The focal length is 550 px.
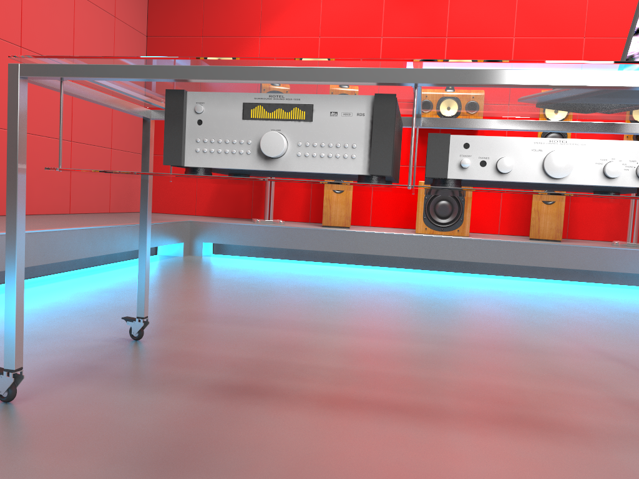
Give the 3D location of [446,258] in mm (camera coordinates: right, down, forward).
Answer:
(827, 124, 3605)

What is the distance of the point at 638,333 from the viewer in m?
2.14

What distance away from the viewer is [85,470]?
88cm

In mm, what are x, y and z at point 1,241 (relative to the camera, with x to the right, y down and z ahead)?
(-1235, 6, 2150)

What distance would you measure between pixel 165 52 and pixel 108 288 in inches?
114

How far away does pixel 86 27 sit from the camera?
12.8ft

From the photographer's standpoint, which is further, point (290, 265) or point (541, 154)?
point (290, 265)

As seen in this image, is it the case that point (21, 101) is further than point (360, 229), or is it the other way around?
point (360, 229)

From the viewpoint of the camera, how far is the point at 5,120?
3.20 m

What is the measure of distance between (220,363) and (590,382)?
99 centimetres

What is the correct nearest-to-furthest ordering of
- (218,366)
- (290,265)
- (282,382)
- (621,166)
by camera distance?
(621,166)
(282,382)
(218,366)
(290,265)

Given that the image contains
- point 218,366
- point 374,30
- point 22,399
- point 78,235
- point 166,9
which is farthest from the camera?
point 166,9

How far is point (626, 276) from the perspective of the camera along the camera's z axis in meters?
3.60

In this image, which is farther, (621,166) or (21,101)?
(21,101)

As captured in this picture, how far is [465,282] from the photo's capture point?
10.9 ft

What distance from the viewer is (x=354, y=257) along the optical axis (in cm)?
391

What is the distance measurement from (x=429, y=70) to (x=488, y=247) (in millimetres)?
2801

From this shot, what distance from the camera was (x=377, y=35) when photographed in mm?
4369

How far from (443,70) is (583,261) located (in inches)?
116

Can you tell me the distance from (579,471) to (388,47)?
390cm

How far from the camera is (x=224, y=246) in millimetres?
4086

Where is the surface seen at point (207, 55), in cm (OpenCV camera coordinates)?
(-94, -154, 463)

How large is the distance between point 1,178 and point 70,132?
0.72 m
